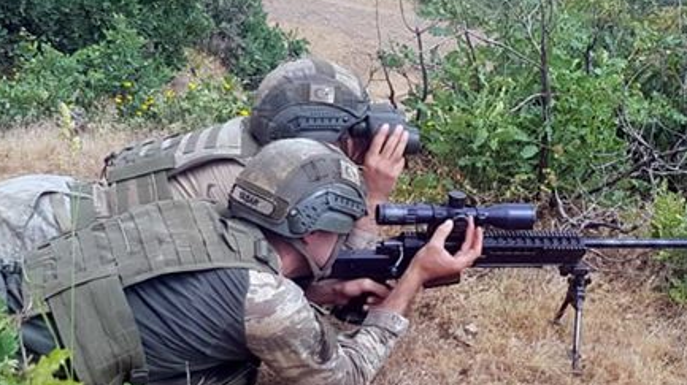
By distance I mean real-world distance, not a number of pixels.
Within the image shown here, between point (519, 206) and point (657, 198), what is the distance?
1.34 m

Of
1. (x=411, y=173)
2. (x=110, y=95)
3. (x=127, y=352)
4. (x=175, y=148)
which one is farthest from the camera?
(x=110, y=95)

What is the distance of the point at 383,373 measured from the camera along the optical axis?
3.36 metres

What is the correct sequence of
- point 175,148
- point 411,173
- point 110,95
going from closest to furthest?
point 175,148 < point 411,173 < point 110,95

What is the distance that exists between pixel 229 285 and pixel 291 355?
0.30m

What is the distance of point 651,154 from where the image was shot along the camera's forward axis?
16.3ft

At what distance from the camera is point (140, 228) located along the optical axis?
9.11ft

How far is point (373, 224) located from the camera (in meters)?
4.03

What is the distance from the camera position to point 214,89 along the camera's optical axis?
7.83 m

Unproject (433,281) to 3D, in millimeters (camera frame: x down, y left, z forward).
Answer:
(325, -333, 3273)

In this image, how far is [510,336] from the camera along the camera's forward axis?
3.70m

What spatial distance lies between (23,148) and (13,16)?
231 inches

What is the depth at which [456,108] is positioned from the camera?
476 centimetres

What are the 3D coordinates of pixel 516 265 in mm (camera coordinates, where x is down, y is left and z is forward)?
(284, -673, 3446)

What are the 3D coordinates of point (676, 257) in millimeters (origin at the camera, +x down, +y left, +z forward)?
(316, -1606, 4196)

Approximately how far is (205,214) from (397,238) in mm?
781

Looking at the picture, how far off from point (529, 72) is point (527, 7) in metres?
0.40

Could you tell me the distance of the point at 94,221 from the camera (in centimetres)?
297

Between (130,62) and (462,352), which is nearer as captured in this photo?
(462,352)

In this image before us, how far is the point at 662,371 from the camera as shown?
3.54 m

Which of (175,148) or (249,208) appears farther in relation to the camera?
(175,148)

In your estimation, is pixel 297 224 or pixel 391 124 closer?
pixel 297 224

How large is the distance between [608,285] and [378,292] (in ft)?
4.61
